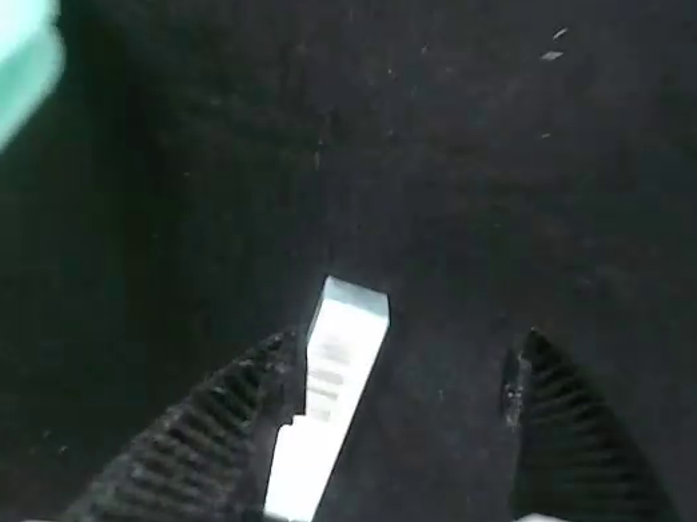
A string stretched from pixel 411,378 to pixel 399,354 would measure 0.8 cm.
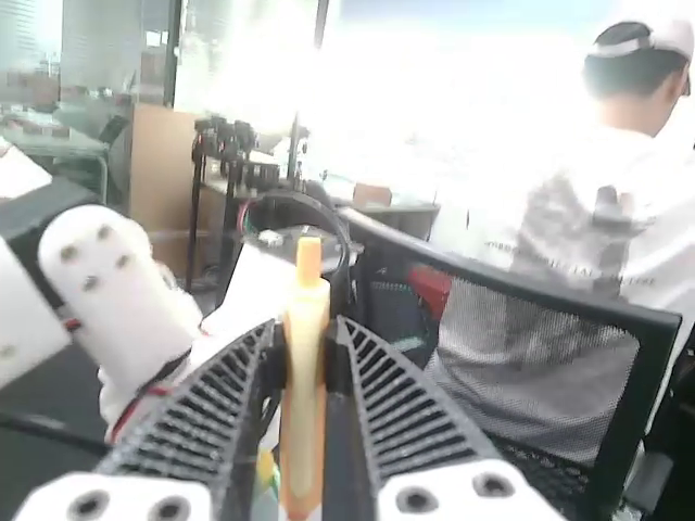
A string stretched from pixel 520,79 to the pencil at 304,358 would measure 244.5 cm.
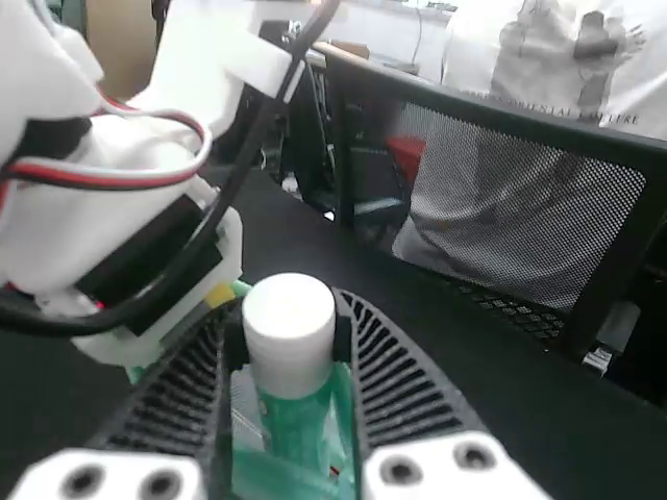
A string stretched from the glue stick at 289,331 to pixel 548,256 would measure 49.1 cm.
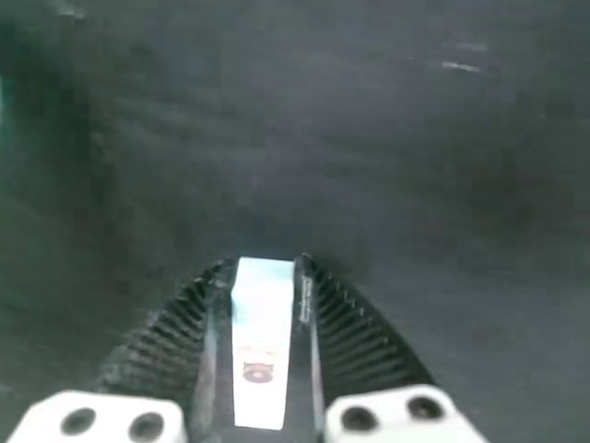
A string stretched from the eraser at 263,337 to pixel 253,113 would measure 6.8 cm.
